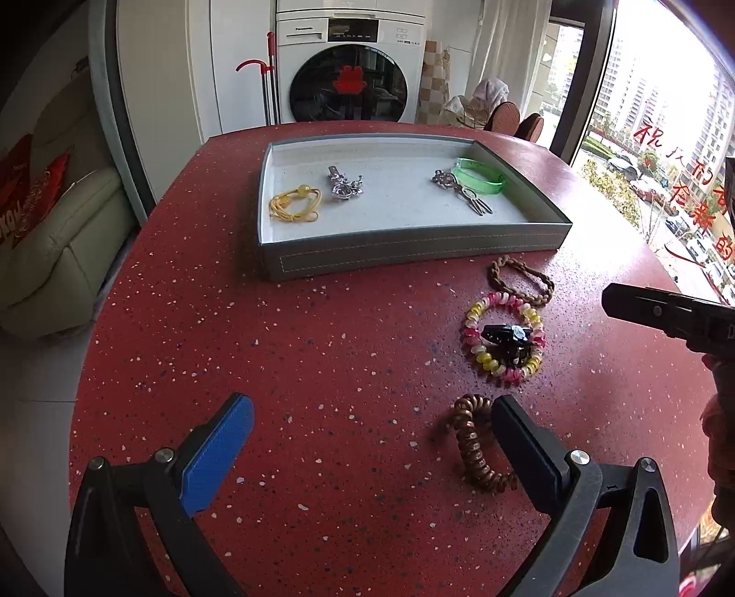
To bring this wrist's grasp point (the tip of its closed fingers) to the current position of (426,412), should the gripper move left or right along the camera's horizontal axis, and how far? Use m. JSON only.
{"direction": "right", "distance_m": 0.031}

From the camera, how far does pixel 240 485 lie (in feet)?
0.39

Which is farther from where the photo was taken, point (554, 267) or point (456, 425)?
point (554, 267)

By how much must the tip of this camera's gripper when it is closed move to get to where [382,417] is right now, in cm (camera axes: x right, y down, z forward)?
(0.7, 2.1, 1.7)

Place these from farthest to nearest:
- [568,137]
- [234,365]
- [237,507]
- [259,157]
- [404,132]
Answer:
1. [568,137]
2. [404,132]
3. [259,157]
4. [234,365]
5. [237,507]

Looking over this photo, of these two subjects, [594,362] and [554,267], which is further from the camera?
[554,267]

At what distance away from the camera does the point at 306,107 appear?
0.93 meters

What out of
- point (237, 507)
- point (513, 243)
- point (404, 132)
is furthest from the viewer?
point (404, 132)

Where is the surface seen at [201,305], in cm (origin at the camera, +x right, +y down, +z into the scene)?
(-12.6, -0.7, 18.5)

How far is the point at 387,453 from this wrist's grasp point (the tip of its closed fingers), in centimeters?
3.9

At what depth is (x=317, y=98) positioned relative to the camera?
89.8 centimetres

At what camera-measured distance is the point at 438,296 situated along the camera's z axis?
20.0cm

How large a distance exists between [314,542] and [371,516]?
3.3cm

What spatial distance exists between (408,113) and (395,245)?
1.22 m

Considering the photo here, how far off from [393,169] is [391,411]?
0.915 feet

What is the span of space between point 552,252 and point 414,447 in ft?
0.80

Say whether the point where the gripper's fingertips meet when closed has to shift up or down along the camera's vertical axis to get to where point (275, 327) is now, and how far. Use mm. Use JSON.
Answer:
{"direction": "up", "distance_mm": 26}

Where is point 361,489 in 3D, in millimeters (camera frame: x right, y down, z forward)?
(-5, 88, 123)

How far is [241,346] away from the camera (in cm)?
16.8

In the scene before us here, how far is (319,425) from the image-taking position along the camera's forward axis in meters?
0.14

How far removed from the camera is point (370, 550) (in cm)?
10.4

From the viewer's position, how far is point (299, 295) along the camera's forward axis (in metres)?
0.19

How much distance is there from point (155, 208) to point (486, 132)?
0.63 meters

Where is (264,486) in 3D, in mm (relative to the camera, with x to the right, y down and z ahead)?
(-55, 89, 120)

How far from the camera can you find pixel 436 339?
0.18 meters

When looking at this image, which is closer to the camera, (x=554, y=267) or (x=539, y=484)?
(x=539, y=484)

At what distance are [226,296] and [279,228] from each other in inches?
3.15
